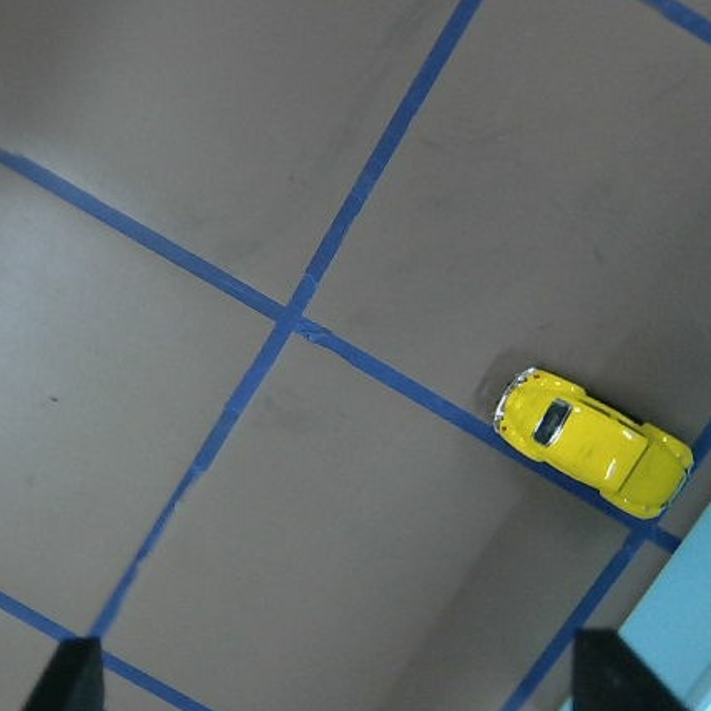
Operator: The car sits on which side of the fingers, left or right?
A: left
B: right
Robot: B
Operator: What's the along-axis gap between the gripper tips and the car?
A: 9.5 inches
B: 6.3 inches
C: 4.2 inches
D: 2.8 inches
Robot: A
